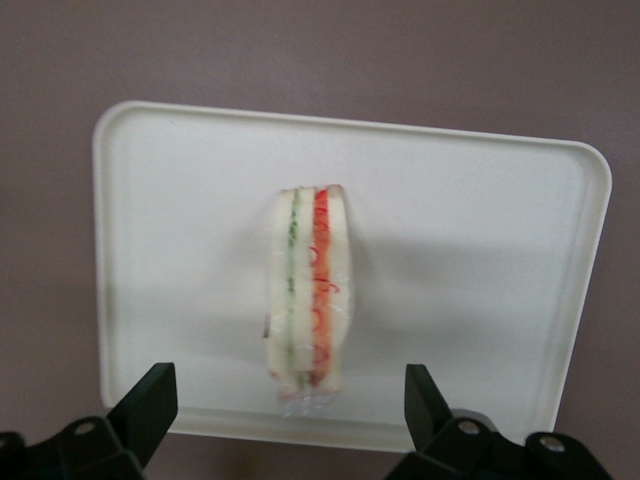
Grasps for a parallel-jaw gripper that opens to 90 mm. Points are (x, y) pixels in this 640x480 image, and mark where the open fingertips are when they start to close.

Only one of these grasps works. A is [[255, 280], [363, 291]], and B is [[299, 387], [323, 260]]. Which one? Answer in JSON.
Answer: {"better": "A", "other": "slips"}

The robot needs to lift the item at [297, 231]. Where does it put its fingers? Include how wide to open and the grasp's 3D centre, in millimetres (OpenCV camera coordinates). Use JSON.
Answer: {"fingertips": [[255, 289], [365, 285]], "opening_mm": 71, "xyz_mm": [-8, 27, 251]}

